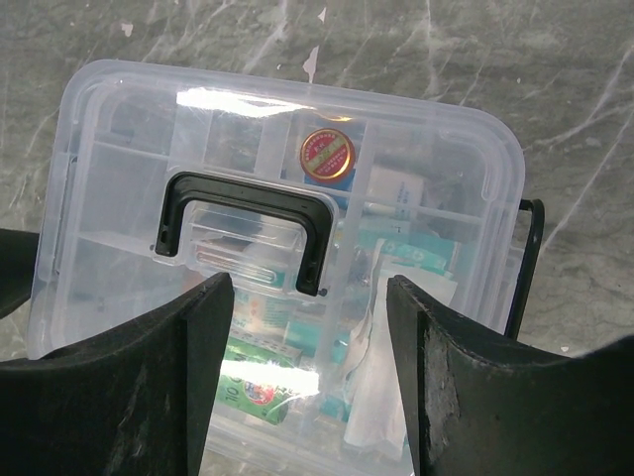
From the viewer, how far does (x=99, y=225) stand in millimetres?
195

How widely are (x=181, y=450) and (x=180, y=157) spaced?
0.413 ft

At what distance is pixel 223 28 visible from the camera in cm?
31.8

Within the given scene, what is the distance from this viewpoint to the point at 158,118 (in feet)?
0.60

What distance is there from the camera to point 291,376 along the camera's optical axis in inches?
6.83

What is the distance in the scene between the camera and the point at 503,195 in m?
0.14

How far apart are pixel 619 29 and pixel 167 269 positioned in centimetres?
30.6

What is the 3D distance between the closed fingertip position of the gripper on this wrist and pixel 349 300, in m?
0.02

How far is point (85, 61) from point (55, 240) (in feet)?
0.78

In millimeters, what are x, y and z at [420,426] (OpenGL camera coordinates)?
(25, -50, -101)

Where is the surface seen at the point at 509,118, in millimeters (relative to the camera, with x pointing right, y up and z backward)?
(126, 79, -263)

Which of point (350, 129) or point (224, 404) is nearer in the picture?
point (350, 129)

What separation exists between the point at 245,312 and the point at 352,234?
0.06 metres

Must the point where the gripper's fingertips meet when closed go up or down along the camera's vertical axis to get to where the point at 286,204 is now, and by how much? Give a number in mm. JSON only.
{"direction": "up", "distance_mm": 30}

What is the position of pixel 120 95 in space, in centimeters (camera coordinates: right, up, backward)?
(-10.0, 6.8, -18.8)

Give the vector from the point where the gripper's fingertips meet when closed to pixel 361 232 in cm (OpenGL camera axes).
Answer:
(1.8, 1.8, -1.0)

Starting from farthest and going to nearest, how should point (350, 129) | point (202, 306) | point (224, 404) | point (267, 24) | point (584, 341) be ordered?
point (267, 24), point (584, 341), point (224, 404), point (350, 129), point (202, 306)

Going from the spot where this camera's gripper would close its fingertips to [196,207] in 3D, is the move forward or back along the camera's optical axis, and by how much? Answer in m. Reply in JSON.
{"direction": "forward", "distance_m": 0.027}

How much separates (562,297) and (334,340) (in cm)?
17.7

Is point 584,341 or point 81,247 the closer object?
point 81,247

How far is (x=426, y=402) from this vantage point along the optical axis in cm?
9.4

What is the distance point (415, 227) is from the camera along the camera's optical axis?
0.15 meters

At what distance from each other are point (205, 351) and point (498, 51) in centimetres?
26.7

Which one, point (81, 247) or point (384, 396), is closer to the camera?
point (384, 396)

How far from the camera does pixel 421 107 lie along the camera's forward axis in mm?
150

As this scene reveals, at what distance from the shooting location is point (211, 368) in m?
0.12

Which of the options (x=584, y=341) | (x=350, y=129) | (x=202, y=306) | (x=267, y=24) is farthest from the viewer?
(x=267, y=24)
